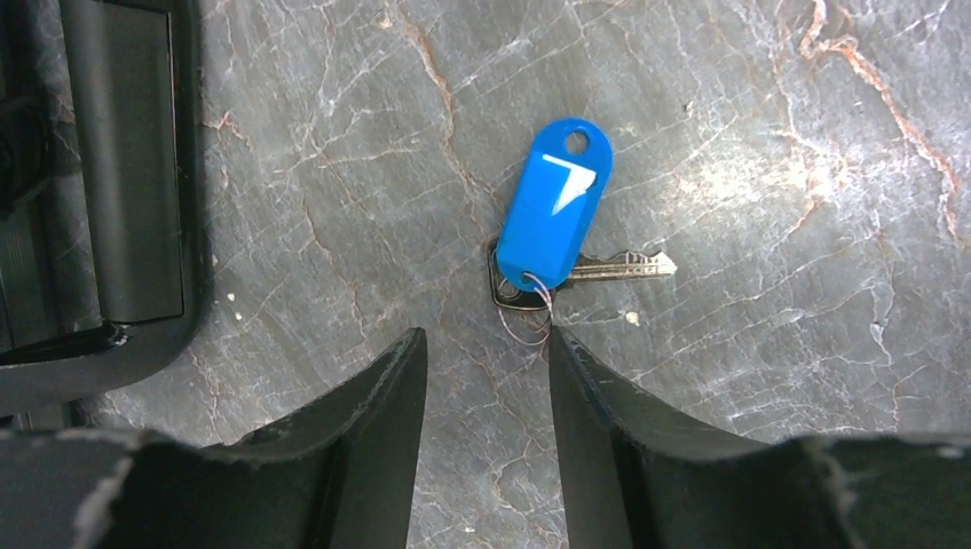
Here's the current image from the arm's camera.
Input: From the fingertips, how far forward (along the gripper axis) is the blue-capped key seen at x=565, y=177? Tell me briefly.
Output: Something like 0.018 m.
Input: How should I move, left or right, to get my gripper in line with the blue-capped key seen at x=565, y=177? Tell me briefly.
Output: Right, as far as I can tell.
